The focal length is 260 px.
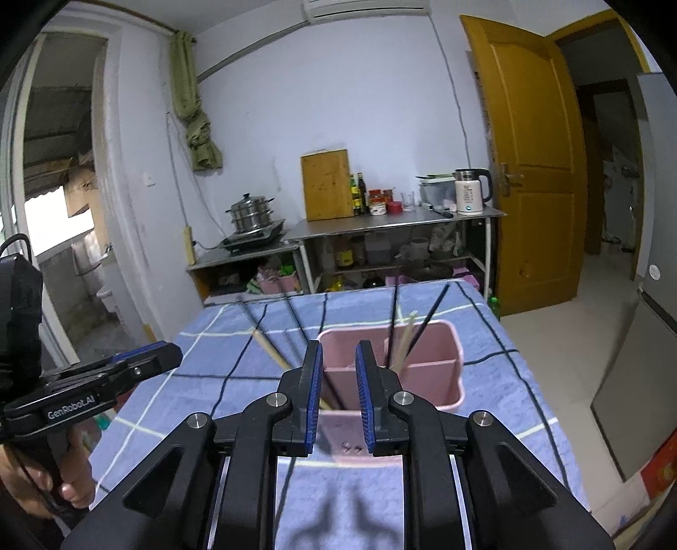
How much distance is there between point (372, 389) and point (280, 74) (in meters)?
1.922

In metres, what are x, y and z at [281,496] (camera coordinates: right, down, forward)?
(-0.065, 0.247, 0.225)

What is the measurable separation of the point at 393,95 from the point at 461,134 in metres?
0.508

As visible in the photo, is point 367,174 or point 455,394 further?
point 367,174

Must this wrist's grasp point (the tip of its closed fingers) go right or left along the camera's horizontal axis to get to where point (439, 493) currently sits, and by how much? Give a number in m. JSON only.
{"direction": "right", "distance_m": 0.023}

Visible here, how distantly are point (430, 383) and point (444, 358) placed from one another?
0.121 ft

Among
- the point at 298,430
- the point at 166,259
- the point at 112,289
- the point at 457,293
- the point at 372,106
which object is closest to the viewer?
the point at 298,430

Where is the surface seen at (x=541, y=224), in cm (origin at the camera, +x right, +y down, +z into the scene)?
(125.0, -36.6, 119.3)

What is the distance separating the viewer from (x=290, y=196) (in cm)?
165.5

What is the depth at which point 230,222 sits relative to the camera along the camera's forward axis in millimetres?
1740

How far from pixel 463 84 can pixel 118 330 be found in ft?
12.757

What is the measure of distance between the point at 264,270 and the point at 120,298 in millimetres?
1276

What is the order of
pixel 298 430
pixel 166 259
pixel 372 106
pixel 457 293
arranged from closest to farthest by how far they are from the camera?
pixel 298 430 → pixel 457 293 → pixel 166 259 → pixel 372 106

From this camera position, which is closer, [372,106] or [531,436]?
[531,436]

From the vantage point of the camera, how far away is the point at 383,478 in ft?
0.759

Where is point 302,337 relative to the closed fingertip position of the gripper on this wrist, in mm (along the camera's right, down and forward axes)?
(-71, 71, 396)

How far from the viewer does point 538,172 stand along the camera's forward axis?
1.066 m

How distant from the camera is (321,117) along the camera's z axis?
141.8 centimetres

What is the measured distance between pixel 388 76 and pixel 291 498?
6.304 ft

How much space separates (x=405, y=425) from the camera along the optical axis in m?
0.069

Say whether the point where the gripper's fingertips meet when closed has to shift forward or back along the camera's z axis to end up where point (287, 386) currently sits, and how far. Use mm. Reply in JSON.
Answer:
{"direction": "back", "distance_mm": 41}

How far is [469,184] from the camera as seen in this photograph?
3.589ft

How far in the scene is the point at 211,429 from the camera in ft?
0.211

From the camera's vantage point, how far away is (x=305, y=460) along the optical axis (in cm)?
27.1

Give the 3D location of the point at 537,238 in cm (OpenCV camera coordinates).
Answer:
(123.1, -28.3, 123.5)

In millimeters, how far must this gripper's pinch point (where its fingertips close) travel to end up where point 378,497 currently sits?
215
